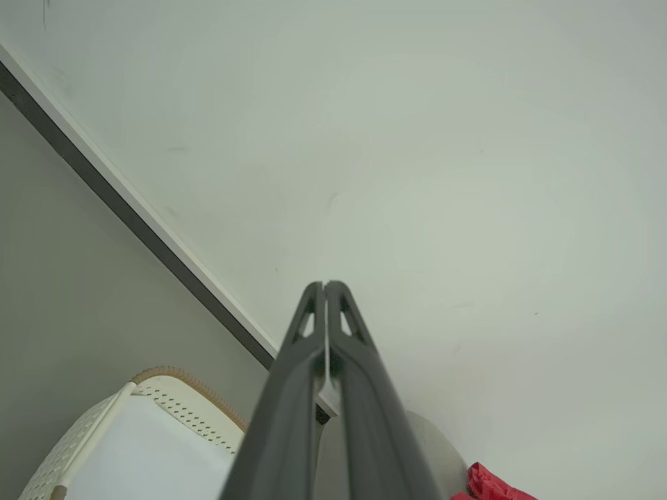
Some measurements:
Going straight from the surface at 144,284 to the surface at 531,190 covers 69.3 cm.
From the lens, the surface at 124,285 is about 58.0 cm away.
Relative to the camera, the surface at 609,468 sits at a depth of 88.8 cm.
Taking depth into account, the surface at 557,244 and the surface at 609,468 are 76.8 cm apart.
Weighing the surface at 33,356 against the surface at 413,244 for camera distance, the nearer is the surface at 33,356.
Seen from the camera, the surface at 531,190 lies at a depth of 55.3 cm.
The estimated depth of the surface at 557,244 from the camera is 59.5 cm.
Along the camera's viewing axis, the surface at 144,284 is 61.6 cm out.
